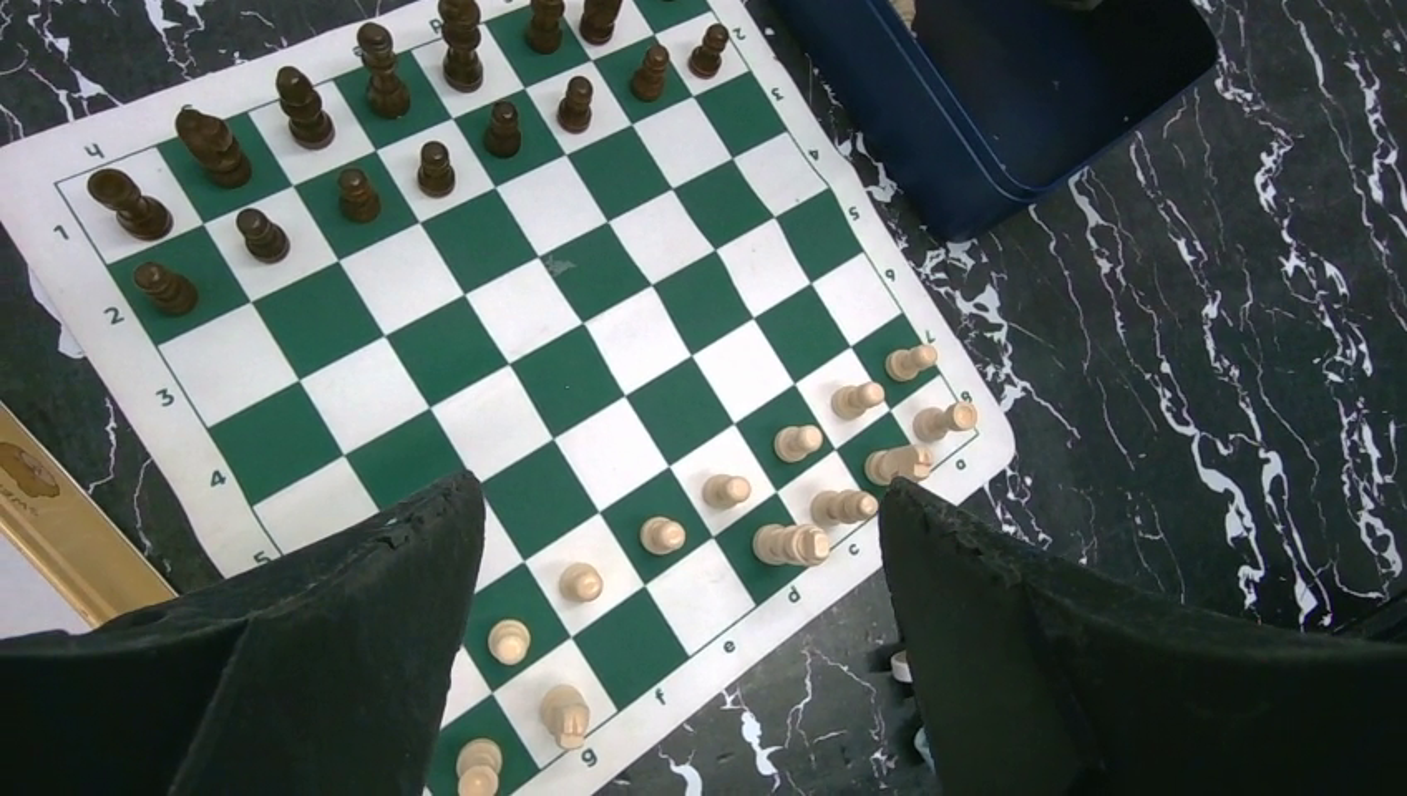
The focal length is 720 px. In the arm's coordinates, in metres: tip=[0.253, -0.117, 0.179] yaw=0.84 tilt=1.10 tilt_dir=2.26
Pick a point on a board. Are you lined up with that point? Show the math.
Board: at (569, 332)
Spot straight below the gripper: (571, 521)
Error right in the picture ≈ -0.004 m
Error up in the picture ≈ 0.082 m
Picture right, in the arm's axes = (cos(yaw), sin(yaw)) = (cos(0.84), sin(0.84)) = (0.667, 0.745)
Picture up, in the arm's axes = (-sin(yaw), cos(yaw)) = (-0.745, 0.667)
Move = error right · picture right + error up · picture up = -0.004 · (0.667, 0.745) + 0.082 · (-0.745, 0.667) = (-0.064, 0.052) m
Goal = tip + move = (0.253, -0.117) + (-0.064, 0.052) = (0.189, -0.065) m
Length of the move = √((-0.064)² + 0.052²) = 0.082 m
Lined up (within 0.02 m)? 0.082 ≥ 0.02, so no
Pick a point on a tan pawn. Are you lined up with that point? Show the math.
Tan pawn: at (911, 360)
Spot straight below the gripper: (571, 521)
Error right in the picture ≈ 0.157 m
Error up in the picture ≈ 0.078 m
Picture right, in the arm's axes = (cos(yaw), sin(yaw)) = (cos(0.84), sin(0.84)) = (0.667, 0.745)
Picture up, in the arm's axes = (-sin(yaw), cos(yaw)) = (-0.745, 0.667)
Move = error right · picture right + error up · picture up = 0.157 · (0.667, 0.745) + 0.078 · (-0.745, 0.667) = (0.047, 0.169) m
Goal = tip + move = (0.253, -0.117) + (0.047, 0.169) = (0.300, 0.052) m
Length of the move = √(0.047² + 0.169²) = 0.175 m
Lined up (within 0.02 m)? 0.175 ≥ 0.02, so no
